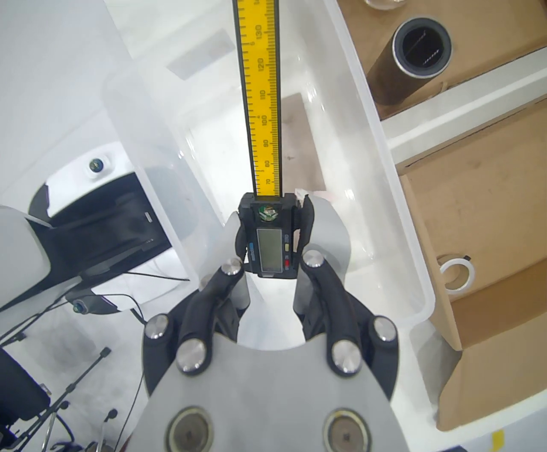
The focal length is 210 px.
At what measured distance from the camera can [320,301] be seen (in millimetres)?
73

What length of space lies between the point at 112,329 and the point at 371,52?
1718 mm

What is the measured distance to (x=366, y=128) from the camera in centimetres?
17.1

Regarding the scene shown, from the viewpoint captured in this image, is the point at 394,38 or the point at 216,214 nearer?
the point at 394,38

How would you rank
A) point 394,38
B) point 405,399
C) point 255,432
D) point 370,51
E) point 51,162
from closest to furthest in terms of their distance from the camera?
point 255,432 → point 394,38 → point 370,51 → point 405,399 → point 51,162

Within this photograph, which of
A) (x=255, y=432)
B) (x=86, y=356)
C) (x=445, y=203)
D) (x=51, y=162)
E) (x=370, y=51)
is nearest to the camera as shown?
(x=255, y=432)

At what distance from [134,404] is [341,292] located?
2044 millimetres

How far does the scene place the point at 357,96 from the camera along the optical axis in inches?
6.28

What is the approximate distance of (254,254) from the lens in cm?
12.7

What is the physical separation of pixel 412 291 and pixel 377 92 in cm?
20.1

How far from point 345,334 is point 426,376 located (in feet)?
1.227

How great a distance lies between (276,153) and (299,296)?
6.8 cm

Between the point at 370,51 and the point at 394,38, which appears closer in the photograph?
the point at 394,38

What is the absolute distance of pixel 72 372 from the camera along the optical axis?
4.308ft

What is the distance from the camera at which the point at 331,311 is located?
0.223 ft

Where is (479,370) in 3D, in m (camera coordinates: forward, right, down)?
(0.232, 0.263, 0.193)

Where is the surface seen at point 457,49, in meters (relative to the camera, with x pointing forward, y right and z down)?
(0.202, 0.203, -0.185)

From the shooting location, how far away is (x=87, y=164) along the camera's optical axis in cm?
67.2

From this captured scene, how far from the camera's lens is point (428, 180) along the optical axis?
9.24 inches

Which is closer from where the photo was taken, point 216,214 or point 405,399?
point 216,214

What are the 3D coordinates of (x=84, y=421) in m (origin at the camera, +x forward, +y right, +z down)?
(1.426, -1.540, 1.664)

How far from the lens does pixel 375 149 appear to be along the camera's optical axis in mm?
171
